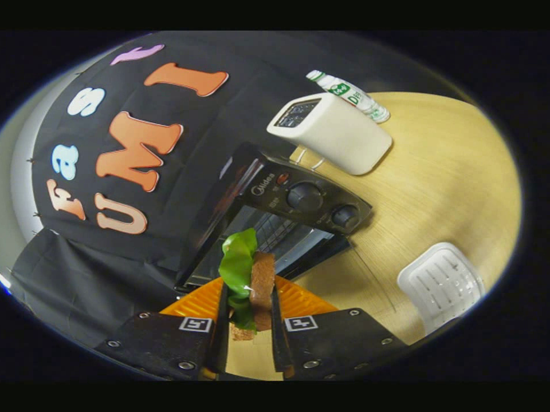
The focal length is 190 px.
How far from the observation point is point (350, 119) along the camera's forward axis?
0.771 ft

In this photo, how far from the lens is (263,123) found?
0.634 meters

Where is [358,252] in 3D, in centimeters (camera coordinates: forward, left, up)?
(23.4, -11.7, -7.0)

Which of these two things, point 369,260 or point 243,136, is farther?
point 243,136

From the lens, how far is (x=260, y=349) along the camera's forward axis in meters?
0.261

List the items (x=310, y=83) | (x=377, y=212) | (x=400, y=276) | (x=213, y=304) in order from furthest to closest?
1. (x=310, y=83)
2. (x=377, y=212)
3. (x=400, y=276)
4. (x=213, y=304)

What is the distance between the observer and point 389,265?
18.3cm

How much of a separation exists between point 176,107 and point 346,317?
2.504 ft

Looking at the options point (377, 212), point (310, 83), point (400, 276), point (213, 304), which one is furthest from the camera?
point (310, 83)

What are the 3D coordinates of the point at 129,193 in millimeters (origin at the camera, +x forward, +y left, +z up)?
(662, 649, 76)

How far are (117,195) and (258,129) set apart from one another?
2.376 ft

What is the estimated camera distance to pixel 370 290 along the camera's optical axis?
0.606 feet

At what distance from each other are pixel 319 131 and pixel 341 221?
0.143 m

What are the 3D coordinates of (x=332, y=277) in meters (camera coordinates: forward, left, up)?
(0.248, -0.088, -0.118)

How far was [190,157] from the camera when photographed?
2.141 ft

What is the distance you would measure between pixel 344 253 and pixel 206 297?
0.214 metres

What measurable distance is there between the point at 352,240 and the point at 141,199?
846mm

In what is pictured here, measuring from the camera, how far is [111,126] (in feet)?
1.538

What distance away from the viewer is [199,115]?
570 mm

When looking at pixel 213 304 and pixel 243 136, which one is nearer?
pixel 213 304

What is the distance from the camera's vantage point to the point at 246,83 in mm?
538

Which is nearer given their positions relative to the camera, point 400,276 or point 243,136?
point 400,276

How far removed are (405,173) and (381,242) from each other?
0.387ft
